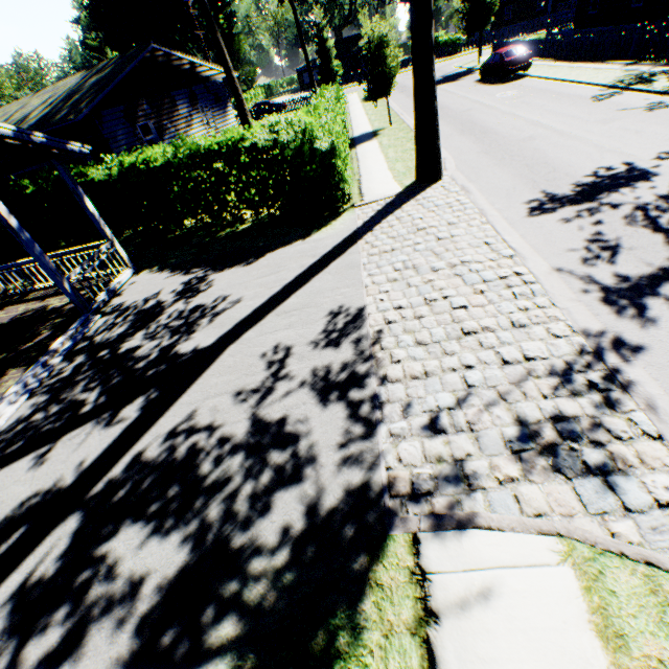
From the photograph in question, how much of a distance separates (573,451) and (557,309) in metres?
2.65

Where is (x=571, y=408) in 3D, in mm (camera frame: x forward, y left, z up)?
(4211, -2981, -928)

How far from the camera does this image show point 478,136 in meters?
14.5

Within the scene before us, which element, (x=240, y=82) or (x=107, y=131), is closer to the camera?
(x=107, y=131)

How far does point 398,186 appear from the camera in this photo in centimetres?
1161

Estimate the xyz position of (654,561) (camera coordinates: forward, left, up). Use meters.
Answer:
(2.92, -2.80, -1.98)

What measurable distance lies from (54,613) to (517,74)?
109 feet

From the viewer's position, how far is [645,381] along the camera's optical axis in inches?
169

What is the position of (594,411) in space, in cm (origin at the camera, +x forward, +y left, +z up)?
(412, -320, -95)

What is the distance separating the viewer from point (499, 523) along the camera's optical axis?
134 inches

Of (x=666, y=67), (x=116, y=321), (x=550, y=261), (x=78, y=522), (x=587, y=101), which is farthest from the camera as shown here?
(x=666, y=67)

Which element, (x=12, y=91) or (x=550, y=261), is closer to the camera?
(x=550, y=261)

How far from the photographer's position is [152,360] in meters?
7.17

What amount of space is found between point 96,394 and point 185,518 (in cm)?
390

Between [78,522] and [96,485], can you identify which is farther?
[96,485]

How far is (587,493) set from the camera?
136 inches

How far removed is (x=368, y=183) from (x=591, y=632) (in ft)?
42.1

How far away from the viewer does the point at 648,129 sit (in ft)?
35.0

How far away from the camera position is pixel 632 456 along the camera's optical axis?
144 inches

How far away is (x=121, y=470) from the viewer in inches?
201

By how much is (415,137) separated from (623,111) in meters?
8.80

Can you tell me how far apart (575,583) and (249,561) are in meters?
3.19

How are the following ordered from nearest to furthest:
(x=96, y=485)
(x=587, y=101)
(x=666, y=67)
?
(x=96, y=485)
(x=587, y=101)
(x=666, y=67)
